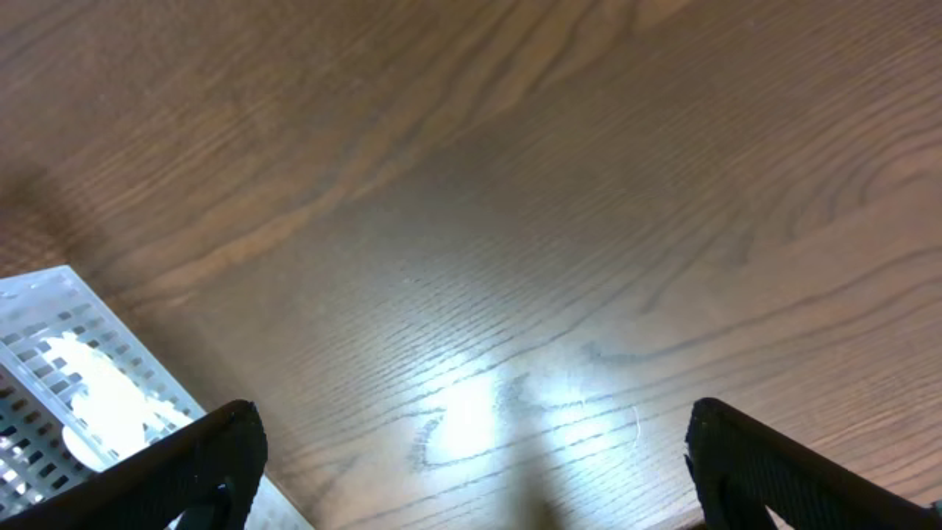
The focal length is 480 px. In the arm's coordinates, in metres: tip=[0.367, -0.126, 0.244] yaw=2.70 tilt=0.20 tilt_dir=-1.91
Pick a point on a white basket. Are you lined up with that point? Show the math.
White basket: at (50, 306)
Going straight down, the gripper lands at: (475, 229)
Gap right in the image ≈ -0.295 m
Gap up in the image ≈ -0.052 m
Image right, in the arm's axes = (cos(yaw), sin(yaw)) = (cos(2.70), sin(2.70)) = (-0.904, 0.427)
Image up, in the arm's axes = (-sin(yaw), cos(yaw)) = (-0.427, -0.904)
Move = gap right × image right + gap up × image up = -0.295 × (-0.904, 0.427) + (-0.052) × (-0.427, -0.904) = (0.289, -0.079) m
New position = tip + move = (0.367, -0.126) + (0.289, -0.079) = (0.656, -0.205) m
Length of the move = √(0.289² + (-0.079)²) = 0.300 m
Lined up (within 0.02 m)? 0.300 ≥ 0.02, so no
